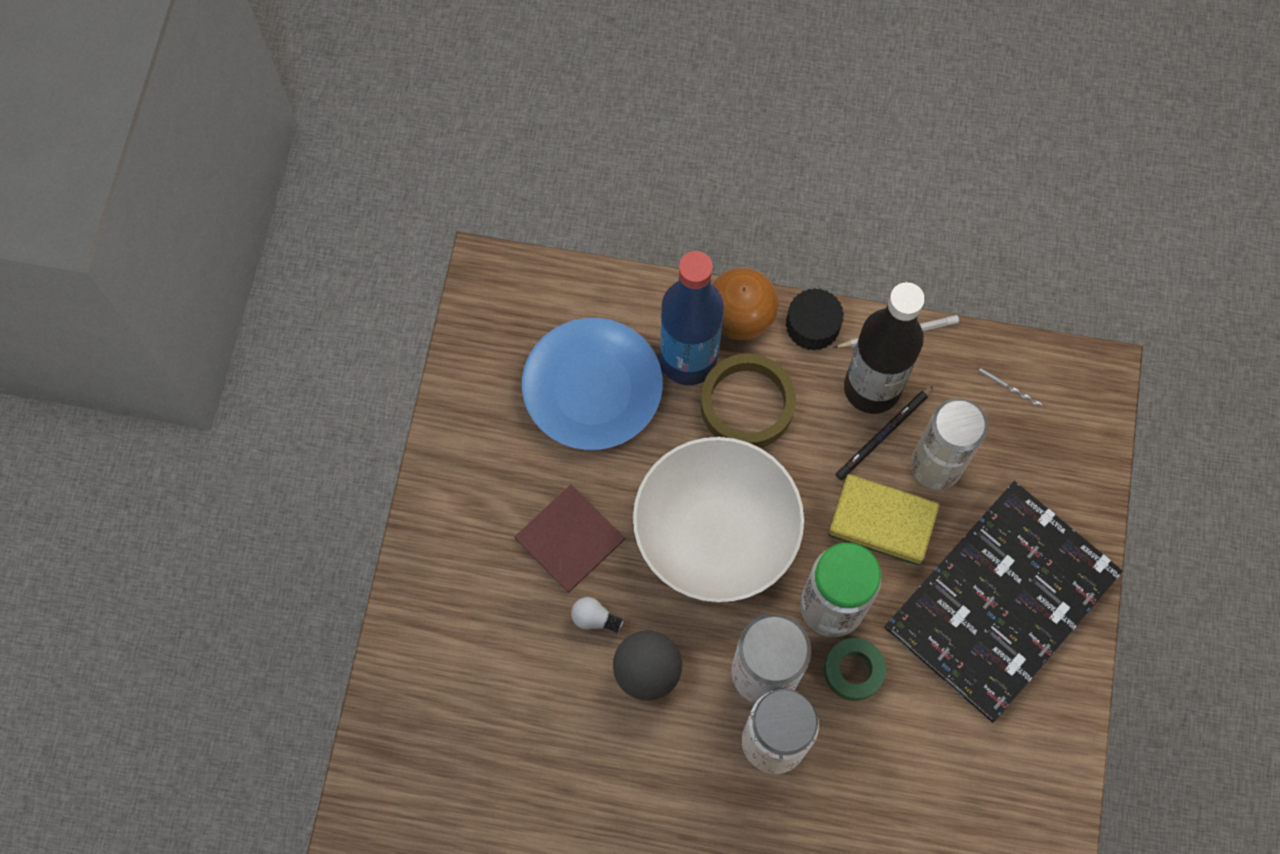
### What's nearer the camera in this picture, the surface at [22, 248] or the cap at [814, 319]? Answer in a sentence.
It looks like the cap at [814, 319] is nearer.

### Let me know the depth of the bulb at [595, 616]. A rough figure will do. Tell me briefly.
About 1.6 meters from the camera.

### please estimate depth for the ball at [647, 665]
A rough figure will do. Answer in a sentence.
I'd say 1.5 meters.

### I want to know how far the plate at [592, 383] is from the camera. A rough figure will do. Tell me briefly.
Around 1.7 meters.

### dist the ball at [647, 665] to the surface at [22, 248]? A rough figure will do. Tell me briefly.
About 1.0 meters, straight-line.

